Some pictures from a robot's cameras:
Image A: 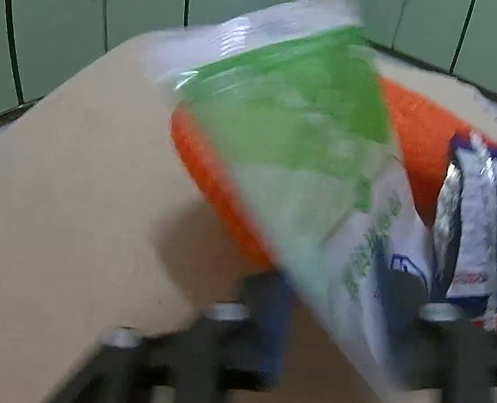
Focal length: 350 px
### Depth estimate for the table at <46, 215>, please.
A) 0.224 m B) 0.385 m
A

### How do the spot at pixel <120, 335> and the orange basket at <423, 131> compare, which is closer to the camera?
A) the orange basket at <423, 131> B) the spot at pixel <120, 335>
B

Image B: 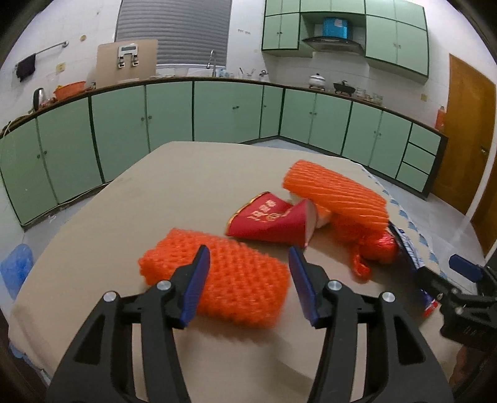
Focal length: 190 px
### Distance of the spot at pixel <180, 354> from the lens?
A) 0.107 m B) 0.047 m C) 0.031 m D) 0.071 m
A

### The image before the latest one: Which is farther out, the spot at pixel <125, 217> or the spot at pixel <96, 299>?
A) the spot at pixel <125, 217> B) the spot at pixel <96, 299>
A

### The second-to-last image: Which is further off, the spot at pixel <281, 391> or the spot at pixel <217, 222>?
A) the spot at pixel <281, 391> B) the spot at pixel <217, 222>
B

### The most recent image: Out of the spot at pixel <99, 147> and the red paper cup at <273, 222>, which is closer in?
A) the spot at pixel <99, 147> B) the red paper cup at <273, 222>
B

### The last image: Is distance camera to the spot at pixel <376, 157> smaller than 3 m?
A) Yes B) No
A

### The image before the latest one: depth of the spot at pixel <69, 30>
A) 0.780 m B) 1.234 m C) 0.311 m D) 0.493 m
B

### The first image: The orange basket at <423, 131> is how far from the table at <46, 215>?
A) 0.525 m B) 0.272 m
B

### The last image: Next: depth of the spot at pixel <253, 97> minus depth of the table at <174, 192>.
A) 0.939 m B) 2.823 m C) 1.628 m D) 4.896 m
C

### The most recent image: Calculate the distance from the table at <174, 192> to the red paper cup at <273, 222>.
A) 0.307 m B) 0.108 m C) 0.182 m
C

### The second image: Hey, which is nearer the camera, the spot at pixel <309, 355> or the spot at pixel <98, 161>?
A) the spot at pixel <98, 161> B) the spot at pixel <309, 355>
B

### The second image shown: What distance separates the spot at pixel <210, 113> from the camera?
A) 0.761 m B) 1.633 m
B

